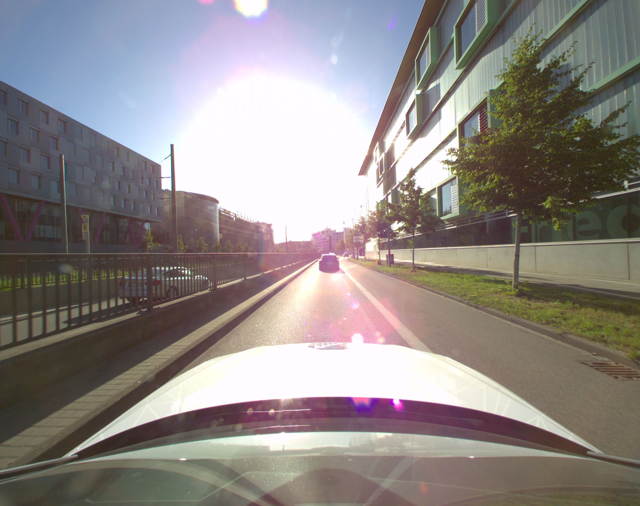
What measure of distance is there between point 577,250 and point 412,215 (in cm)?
790

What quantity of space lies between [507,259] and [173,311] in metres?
17.0

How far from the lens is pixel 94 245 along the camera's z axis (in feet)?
158

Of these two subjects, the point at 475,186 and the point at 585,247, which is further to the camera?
the point at 585,247

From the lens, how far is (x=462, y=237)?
27.1 m

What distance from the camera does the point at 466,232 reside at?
85.9 ft

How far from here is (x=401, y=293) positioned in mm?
8856

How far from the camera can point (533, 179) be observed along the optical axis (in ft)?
22.2

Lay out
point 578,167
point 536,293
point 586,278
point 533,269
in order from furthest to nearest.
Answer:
point 533,269
point 586,278
point 536,293
point 578,167

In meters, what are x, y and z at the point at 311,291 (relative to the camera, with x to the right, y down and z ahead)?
(-0.52, 1.59, 9.79)

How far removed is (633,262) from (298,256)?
22.4 meters

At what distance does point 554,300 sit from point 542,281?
3.60m

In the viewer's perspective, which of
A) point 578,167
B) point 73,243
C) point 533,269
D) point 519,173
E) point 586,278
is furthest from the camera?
point 73,243

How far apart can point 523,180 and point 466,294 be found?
377cm

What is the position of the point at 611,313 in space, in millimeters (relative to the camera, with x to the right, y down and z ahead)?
(5965, 1279, 4977)

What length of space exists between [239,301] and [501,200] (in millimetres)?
8809

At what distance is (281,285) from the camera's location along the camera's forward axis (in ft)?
34.5

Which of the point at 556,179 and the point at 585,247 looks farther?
the point at 585,247

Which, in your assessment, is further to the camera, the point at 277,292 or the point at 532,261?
the point at 532,261

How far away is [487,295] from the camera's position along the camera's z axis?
7442 mm

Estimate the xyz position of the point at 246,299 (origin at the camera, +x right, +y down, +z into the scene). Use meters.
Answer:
(-2.38, 1.45, 7.31)

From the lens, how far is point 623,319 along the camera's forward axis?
470 centimetres

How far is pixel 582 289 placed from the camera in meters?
7.30
